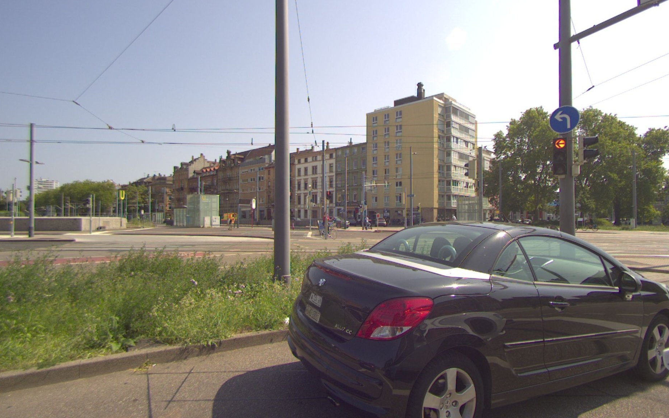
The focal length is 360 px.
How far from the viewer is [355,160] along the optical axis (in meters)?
77.6

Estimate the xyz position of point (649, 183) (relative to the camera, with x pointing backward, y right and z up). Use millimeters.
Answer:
(-60174, 53552, 4131)

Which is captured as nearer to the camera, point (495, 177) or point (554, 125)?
point (554, 125)

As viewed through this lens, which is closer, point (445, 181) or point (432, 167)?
point (432, 167)

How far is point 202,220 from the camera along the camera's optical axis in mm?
45952

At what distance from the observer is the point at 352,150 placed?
78.8 meters

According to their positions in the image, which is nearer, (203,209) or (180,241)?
(180,241)

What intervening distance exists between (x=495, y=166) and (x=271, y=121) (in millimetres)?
64952

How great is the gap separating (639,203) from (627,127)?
1373cm

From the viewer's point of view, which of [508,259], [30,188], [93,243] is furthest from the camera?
[30,188]

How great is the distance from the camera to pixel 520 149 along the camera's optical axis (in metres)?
68.0

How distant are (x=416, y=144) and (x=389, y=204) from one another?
12269mm

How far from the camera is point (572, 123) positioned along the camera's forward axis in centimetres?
798

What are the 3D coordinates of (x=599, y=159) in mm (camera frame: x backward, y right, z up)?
(-57558, 43014, 7706)

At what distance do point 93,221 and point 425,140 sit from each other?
52715mm

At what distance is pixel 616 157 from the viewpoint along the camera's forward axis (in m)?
57.1

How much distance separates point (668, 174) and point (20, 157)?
3431 inches

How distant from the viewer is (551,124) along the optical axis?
26.7 feet

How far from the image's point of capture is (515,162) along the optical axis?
6047cm

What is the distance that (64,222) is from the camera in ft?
116

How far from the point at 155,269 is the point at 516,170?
68304 mm

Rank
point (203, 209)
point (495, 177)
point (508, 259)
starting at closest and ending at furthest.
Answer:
point (508, 259) → point (203, 209) → point (495, 177)

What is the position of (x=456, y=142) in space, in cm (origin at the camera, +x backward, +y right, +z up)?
(-6983, 2399, 1265)
